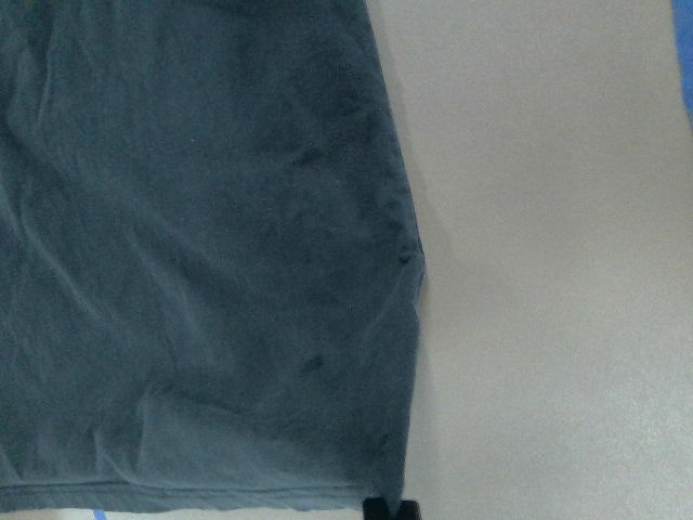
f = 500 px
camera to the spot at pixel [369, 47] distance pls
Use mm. 231 mm
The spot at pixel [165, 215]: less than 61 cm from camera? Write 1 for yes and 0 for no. 1
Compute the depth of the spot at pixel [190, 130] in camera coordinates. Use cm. 26.4 cm
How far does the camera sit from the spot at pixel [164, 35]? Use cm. 25.9 cm
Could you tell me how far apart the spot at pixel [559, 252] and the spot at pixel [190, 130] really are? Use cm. 19.5 cm
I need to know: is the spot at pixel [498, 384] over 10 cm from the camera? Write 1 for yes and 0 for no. 1
